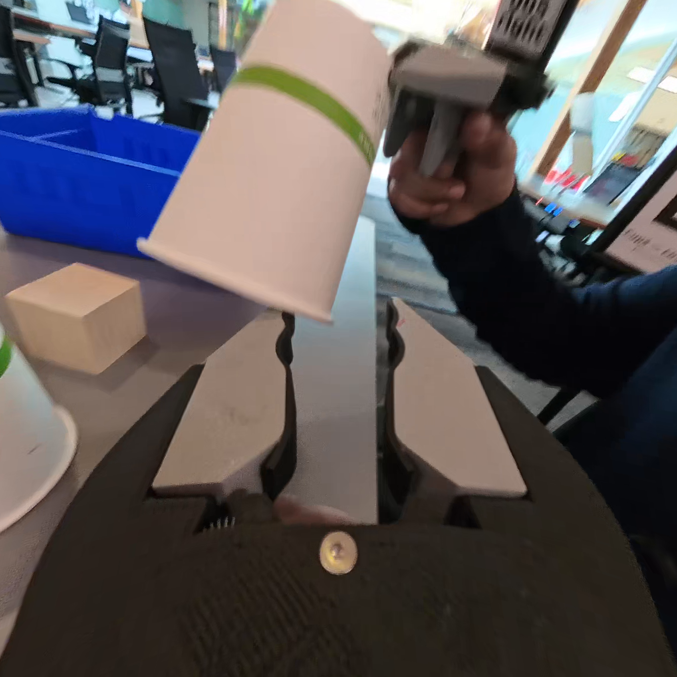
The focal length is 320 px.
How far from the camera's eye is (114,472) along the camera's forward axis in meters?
0.066

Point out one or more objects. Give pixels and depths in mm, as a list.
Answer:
- bare wooden cube [79, 316]: 202 mm
- paper cup [278, 160]: 110 mm
- grey table [190, 318]: 301 mm
- blue bin [70, 177]: 297 mm

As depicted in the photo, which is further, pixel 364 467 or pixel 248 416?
pixel 364 467

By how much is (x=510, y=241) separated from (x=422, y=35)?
6.496 meters

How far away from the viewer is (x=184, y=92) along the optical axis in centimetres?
186.6

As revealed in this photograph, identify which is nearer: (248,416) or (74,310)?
(248,416)

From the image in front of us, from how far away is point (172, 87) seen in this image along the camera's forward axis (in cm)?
177.2

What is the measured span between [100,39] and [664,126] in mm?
6038

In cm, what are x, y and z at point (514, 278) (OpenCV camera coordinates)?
(17.7, -6.0, 31.7)

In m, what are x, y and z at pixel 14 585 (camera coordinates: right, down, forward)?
(-0.138, 0.106, 0.143)

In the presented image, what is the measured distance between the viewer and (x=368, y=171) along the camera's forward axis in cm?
13.4

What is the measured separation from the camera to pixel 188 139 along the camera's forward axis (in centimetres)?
45.3

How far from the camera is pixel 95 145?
450 millimetres

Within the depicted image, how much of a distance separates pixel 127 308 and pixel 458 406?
0.808ft

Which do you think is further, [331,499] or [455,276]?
[455,276]

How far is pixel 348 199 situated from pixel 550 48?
8.01 inches

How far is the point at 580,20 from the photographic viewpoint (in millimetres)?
4337

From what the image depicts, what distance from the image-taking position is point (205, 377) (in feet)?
0.291
